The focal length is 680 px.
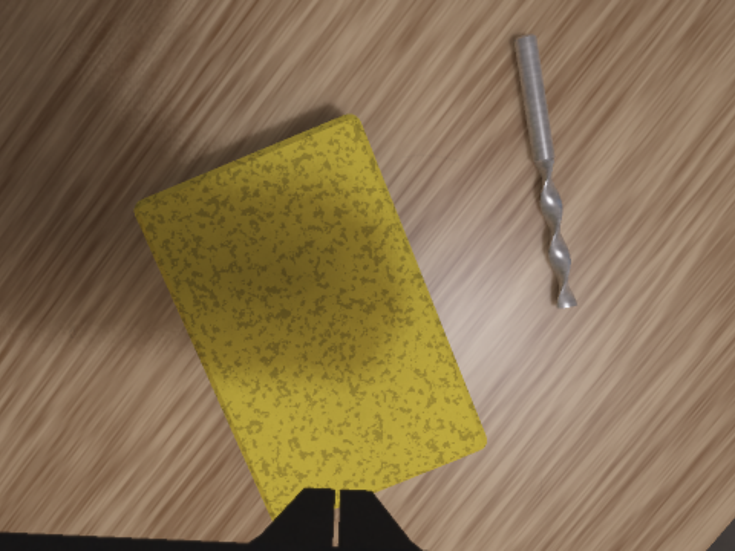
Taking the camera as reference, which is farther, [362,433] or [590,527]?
[590,527]

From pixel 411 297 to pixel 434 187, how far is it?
1.74 inches

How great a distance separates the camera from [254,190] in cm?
20.3

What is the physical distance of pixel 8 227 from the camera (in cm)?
22.5

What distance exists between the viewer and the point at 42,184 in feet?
0.737

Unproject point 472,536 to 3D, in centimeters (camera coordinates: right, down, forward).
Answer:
(3.8, 9.5, 24.9)

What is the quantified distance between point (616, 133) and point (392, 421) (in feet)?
0.402

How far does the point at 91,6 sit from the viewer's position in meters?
0.219

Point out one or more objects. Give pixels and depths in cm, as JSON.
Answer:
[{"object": "sponge", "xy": [313, 317], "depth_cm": 20.9}]

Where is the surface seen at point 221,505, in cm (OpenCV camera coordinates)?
(-5.2, 8.2, 24.2)

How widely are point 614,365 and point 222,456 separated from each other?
0.142 m

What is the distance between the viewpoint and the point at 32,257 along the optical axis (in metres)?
0.227

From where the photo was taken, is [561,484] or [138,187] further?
[561,484]

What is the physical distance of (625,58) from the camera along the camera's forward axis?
23.2 centimetres

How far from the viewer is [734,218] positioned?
24.1 centimetres

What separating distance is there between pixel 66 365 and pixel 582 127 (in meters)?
0.194

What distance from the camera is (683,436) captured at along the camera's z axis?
249 mm
